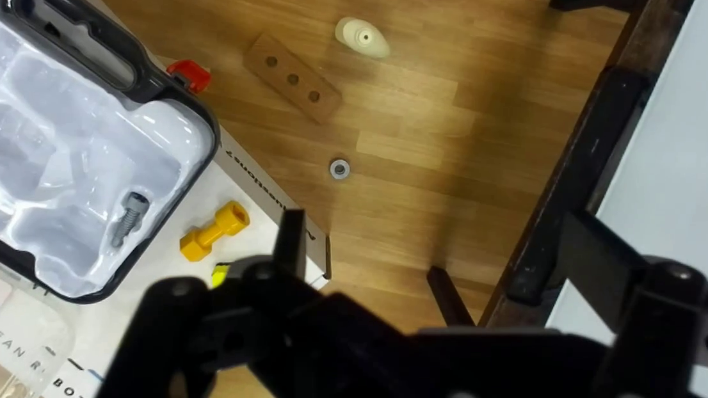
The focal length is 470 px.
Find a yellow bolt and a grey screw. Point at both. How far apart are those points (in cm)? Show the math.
Yellow bolt: at (232, 219), depth ≈ 44.7 cm
Grey screw: at (135, 203), depth ≈ 42.7 cm
Gap in the image plane ≈ 8.5 cm
Depth gap = 44.7 - 42.7 = 2.0 cm
Distance = sqrt(gap in the image plane^2 + depth gap^2) = sqrt(8.5^2 + 2.0^2) = 8.7 cm
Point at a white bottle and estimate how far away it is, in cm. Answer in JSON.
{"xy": [360, 35], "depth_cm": 44.4}
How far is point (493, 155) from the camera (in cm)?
57.2
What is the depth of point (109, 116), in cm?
39.8
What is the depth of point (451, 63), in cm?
54.2
